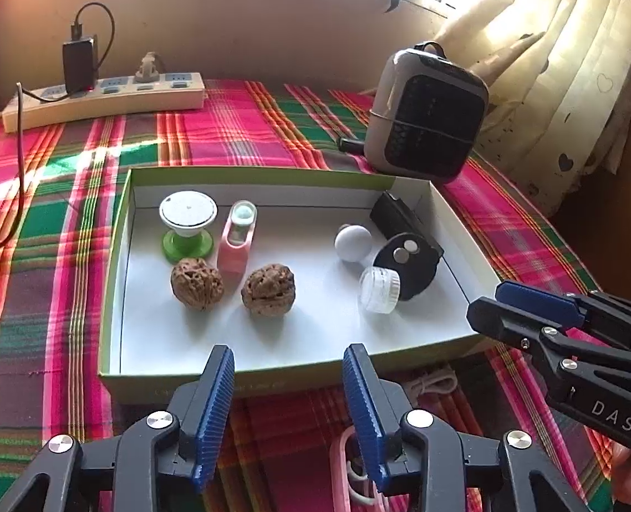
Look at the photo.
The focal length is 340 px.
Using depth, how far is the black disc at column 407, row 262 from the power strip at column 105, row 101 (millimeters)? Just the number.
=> 351
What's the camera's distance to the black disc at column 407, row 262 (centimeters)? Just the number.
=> 22.0
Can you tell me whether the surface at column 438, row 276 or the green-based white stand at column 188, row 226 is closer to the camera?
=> green-based white stand at column 188, row 226
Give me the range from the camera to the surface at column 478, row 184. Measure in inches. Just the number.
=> 16.3
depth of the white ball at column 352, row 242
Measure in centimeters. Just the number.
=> 22.5
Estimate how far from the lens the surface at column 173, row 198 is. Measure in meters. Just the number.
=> 0.190
